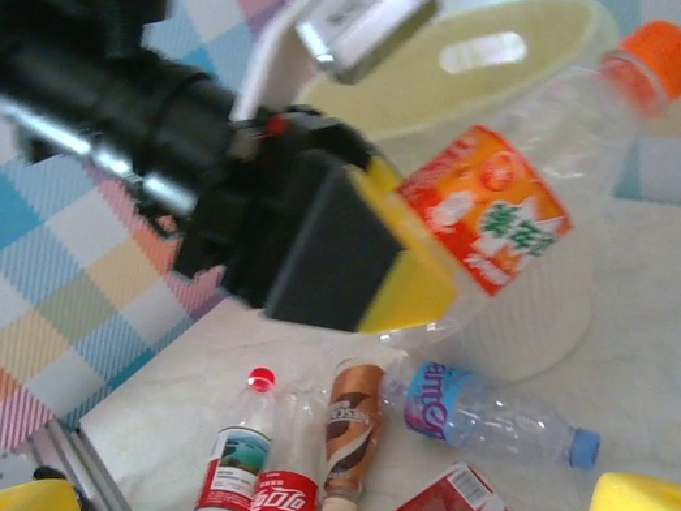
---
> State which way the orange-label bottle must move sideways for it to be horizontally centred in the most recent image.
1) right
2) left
2
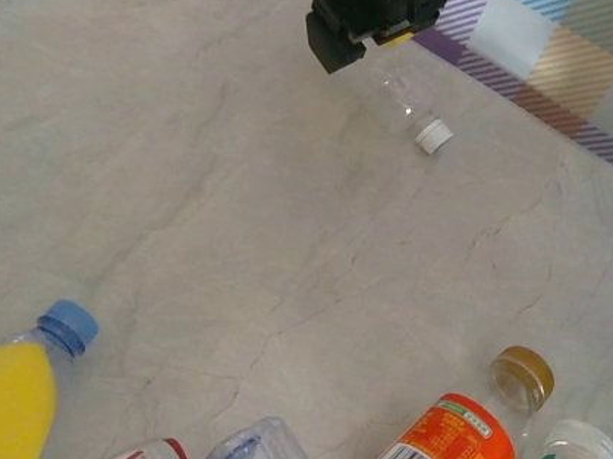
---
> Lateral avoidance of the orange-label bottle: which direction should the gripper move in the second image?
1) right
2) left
2
